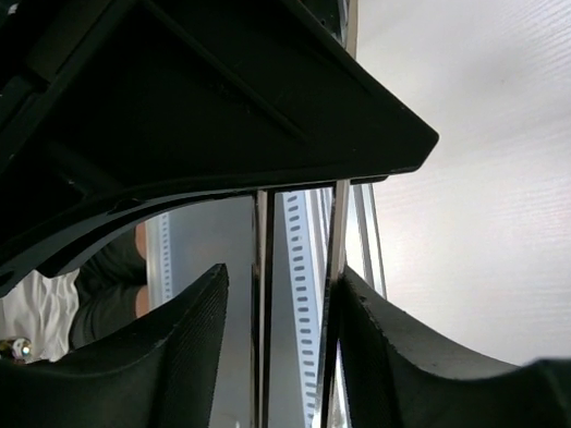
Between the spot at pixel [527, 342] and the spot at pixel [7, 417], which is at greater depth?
the spot at pixel [527, 342]
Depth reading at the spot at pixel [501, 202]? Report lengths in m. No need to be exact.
~0.29 metres
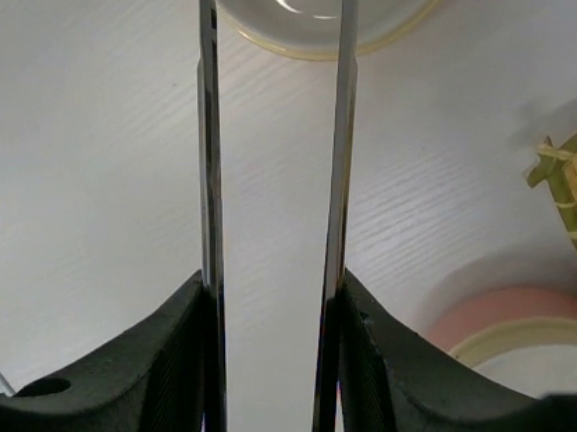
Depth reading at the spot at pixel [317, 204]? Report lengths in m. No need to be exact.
~0.29 metres
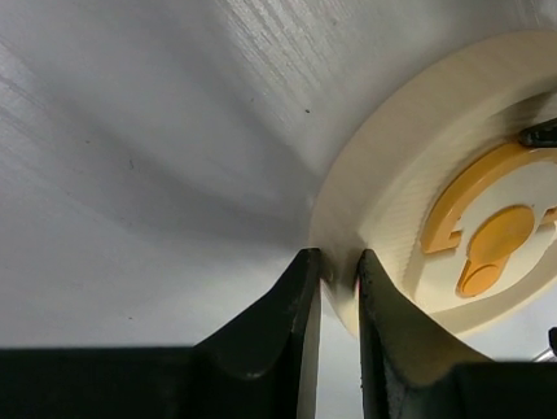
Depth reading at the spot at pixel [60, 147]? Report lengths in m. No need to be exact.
~0.11 metres
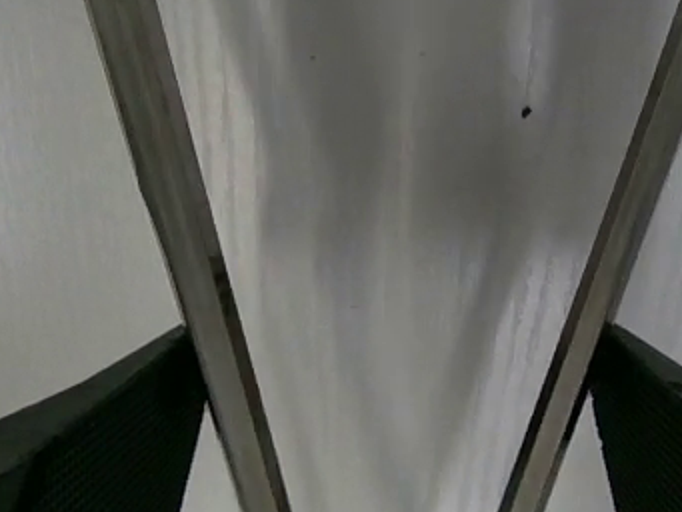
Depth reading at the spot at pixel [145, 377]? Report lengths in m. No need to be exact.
~0.12 metres
